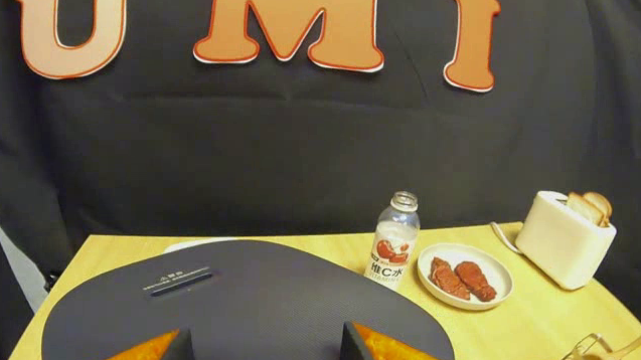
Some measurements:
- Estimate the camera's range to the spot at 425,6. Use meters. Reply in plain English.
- In camera coordinates, the spot at 425,6 has a depth of 0.554 m.
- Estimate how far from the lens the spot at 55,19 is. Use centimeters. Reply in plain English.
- The spot at 55,19 sits 40.3 cm from the camera.
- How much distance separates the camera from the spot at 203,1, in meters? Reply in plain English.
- The distance from the camera to the spot at 203,1 is 0.469 m.
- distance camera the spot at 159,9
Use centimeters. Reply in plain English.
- The z-distance from the camera to the spot at 159,9 is 45.6 cm.
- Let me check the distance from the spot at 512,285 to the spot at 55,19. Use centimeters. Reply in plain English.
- A straight line from the spot at 512,285 to the spot at 55,19 would be 106.8 cm long.
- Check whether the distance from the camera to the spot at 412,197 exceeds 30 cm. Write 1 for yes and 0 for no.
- 1
